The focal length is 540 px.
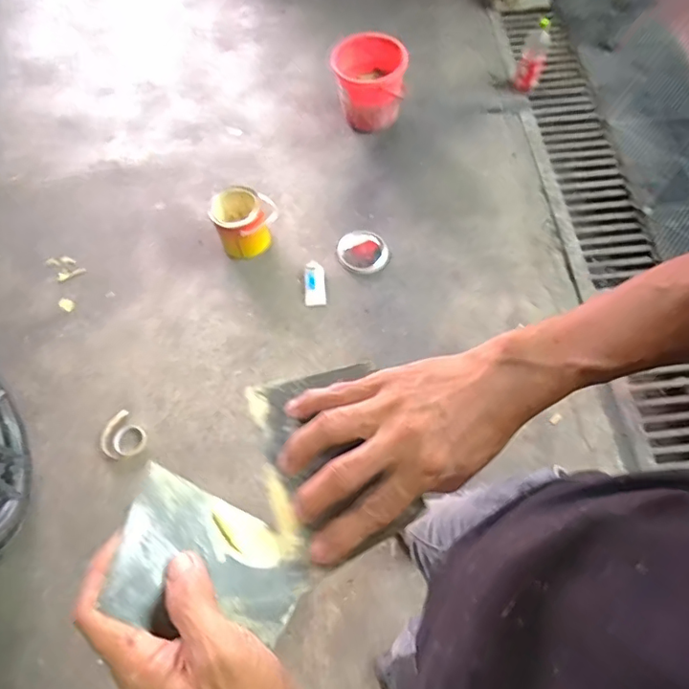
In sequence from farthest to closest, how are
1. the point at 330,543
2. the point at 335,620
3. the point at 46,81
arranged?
the point at 46,81 > the point at 335,620 > the point at 330,543

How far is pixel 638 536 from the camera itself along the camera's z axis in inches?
11.59

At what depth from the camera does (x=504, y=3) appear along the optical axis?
6.928 ft

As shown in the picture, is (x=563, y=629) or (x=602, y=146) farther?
(x=602, y=146)

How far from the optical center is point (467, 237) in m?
1.687

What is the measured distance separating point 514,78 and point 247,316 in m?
1.344

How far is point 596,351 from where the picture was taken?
1.129 ft

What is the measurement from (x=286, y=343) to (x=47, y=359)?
0.706m

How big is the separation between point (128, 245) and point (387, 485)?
64.53 inches

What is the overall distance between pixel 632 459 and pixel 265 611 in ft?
4.505

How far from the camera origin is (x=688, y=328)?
336mm

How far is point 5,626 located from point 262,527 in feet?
4.401

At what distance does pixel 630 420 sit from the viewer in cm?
148.0

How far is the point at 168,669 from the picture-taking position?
0.270 m

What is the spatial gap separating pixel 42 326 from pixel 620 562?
5.559 ft

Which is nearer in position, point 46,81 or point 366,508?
point 366,508

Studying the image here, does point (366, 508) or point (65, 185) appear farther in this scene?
point (65, 185)

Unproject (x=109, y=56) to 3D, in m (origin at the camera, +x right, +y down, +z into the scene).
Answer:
(-0.902, -1.104, 2.071)

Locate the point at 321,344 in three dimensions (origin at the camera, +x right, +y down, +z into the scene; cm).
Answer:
(-6.5, -0.1, 149.1)

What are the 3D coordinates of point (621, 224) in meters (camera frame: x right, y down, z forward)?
(0.890, -0.386, 1.734)

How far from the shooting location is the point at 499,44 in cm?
206.0

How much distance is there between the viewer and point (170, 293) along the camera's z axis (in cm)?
164.7

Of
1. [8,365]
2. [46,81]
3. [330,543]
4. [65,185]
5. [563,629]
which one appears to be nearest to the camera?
[563,629]
